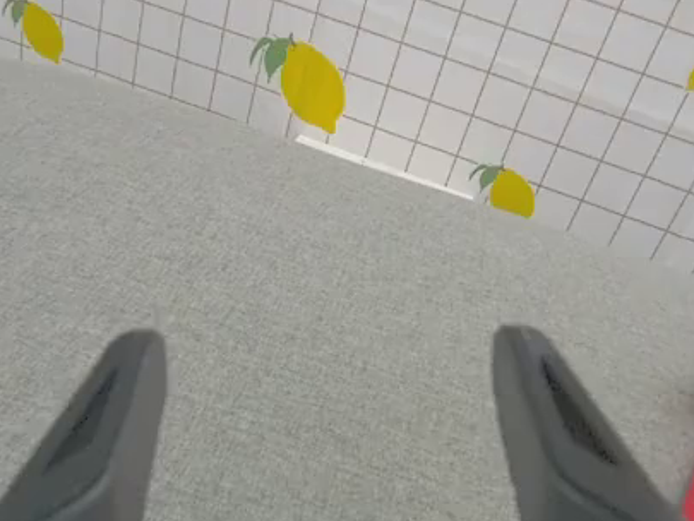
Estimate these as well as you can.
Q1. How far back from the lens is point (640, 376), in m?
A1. around 0.330 metres

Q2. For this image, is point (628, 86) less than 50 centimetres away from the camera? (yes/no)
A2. no

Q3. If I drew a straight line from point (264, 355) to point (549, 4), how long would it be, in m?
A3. around 0.680 metres

